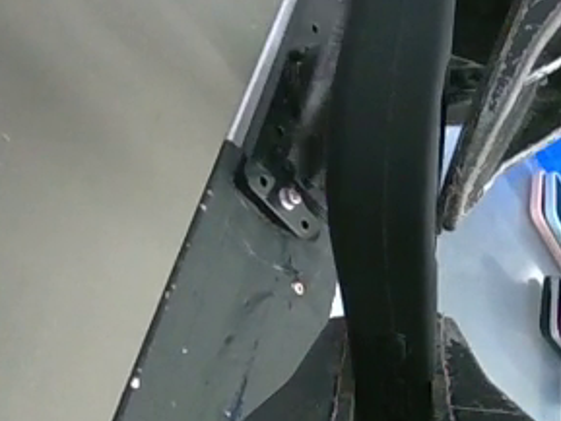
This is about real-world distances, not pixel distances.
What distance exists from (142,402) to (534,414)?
0.471 m

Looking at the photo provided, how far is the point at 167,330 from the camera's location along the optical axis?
36.4 cm

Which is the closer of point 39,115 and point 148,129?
point 39,115

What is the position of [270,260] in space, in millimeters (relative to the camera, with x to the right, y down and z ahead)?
(-4, 29, 432)

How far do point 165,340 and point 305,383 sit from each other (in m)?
0.263

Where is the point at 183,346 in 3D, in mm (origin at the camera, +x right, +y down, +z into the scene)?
(-45, 65, 369)

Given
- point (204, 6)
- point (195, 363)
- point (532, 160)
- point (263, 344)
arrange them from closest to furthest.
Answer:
point (195, 363)
point (263, 344)
point (204, 6)
point (532, 160)

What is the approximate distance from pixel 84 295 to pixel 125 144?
0.078 m

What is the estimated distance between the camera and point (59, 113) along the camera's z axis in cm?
34.6

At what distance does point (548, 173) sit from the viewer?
833 mm

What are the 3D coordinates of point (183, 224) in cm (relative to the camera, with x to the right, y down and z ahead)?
(-4.7, 0.7, 39.0)

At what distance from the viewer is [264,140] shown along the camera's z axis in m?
0.445

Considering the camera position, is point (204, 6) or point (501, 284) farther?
point (501, 284)

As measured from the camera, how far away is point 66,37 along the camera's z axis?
0.360 m

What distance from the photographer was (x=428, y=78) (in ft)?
0.253

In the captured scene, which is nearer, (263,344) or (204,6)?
(263,344)

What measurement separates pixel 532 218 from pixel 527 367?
0.589 feet

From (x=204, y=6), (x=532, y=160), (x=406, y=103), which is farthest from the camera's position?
(x=532, y=160)

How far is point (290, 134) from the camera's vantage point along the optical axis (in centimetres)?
46.2

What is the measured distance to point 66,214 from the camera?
1.102ft

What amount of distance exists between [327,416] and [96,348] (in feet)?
0.834

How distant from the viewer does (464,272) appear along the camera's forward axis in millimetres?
637

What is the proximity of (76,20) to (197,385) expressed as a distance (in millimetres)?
178
